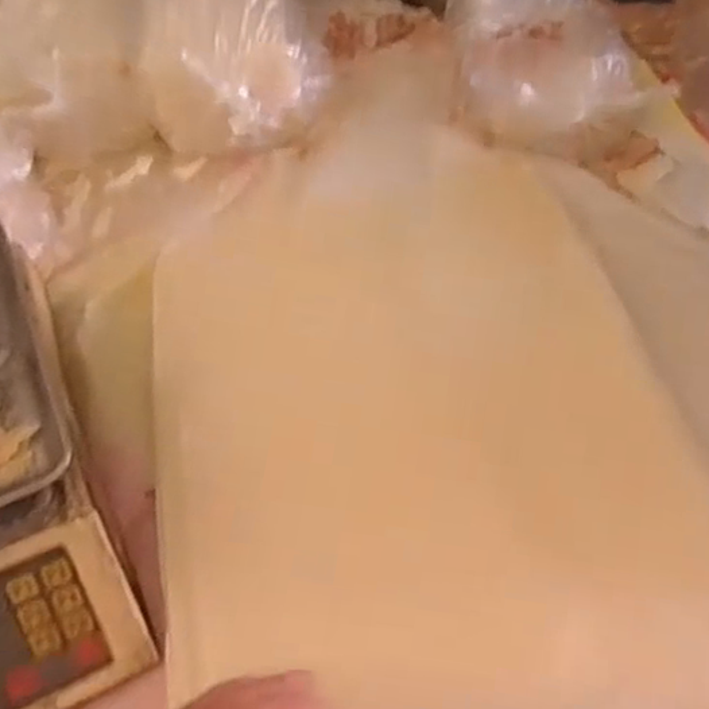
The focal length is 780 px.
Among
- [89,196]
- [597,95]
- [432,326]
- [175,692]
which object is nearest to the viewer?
[175,692]

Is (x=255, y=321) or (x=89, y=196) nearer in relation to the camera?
(x=255, y=321)

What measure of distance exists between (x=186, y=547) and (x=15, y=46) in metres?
0.479

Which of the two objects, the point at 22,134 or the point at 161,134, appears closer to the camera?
the point at 22,134

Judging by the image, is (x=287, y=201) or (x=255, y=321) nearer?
(x=255, y=321)

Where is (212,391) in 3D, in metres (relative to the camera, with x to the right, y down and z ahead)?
(-0.099, 0.025, 0.594)

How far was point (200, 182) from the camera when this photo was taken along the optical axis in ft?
2.459

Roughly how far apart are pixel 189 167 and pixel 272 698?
0.504 meters

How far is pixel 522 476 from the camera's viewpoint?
0.507 meters

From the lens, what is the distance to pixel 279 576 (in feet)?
1.657

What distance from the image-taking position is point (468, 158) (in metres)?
0.702

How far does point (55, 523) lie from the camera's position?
0.495m

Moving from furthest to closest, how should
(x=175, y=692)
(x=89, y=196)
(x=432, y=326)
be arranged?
(x=89, y=196) > (x=432, y=326) > (x=175, y=692)

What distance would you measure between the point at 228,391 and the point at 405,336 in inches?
5.30

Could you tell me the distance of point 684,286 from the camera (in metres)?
0.594

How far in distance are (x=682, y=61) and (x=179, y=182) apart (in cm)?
52.2

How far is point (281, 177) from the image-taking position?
0.739 metres

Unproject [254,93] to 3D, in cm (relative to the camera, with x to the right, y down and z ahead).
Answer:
(-8.5, -23.1, 70.4)

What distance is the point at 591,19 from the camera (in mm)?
790

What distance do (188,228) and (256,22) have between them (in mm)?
192

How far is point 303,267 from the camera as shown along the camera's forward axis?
2.152 feet

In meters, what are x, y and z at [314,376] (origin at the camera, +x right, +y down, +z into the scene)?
(-0.027, 0.015, 0.591)

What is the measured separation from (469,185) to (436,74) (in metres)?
0.179
